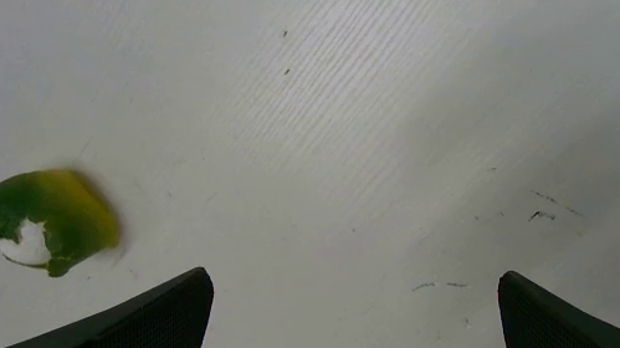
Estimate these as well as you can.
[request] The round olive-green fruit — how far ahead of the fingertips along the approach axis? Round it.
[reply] Around 12 cm.
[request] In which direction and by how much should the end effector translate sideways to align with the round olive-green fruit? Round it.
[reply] Left 21 cm.
